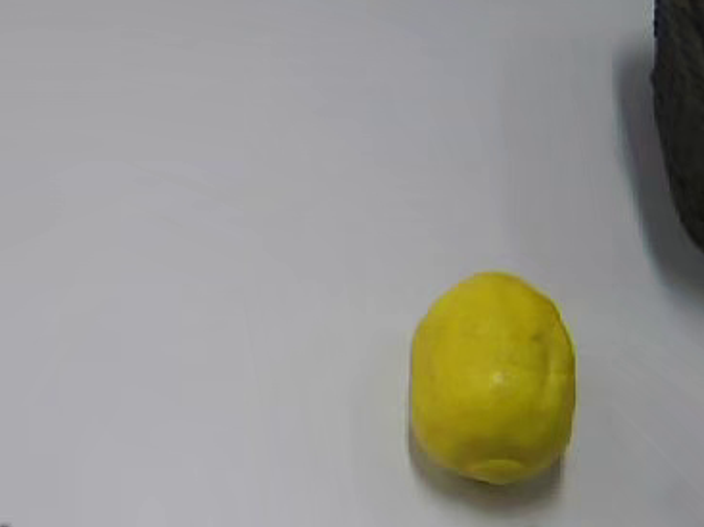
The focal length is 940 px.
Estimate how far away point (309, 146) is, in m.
0.499
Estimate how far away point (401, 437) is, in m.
0.397
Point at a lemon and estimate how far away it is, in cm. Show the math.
Location: (493, 380)
Edge pixels: (492, 273), (492, 483)
Size in the image = 483 − 273 = 210 px
Actual size ≈ 8.2 cm
Depth = focal length × actual size ÷ size in the image = 940 × 8.2 ÷ 210 = 36.7 cm
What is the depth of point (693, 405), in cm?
40.0
